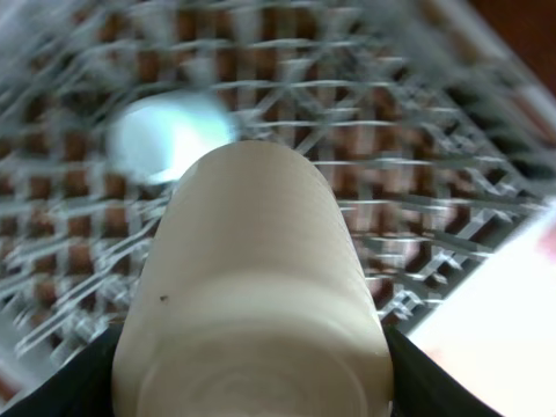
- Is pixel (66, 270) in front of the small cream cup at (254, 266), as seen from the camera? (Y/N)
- N
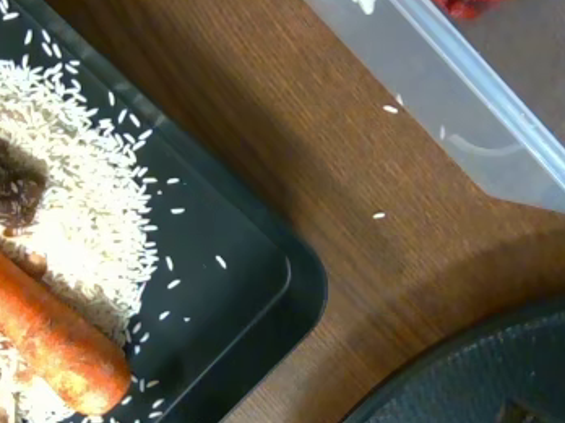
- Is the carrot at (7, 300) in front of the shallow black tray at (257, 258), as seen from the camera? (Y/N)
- Y
